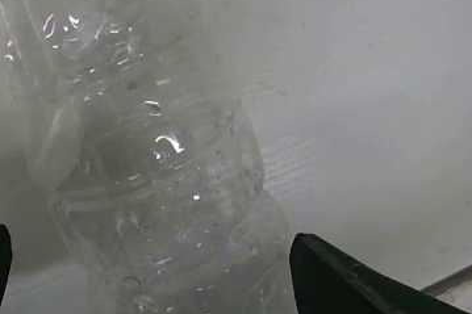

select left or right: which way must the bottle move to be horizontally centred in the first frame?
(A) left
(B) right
B
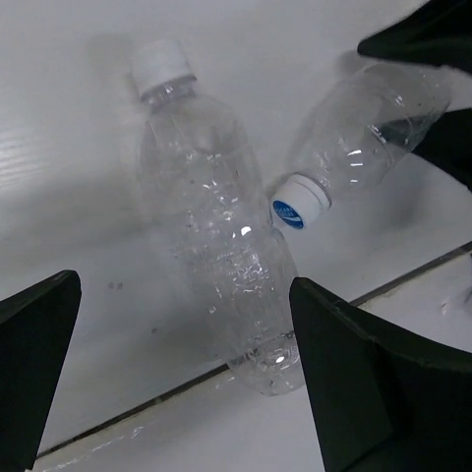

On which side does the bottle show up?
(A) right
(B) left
A
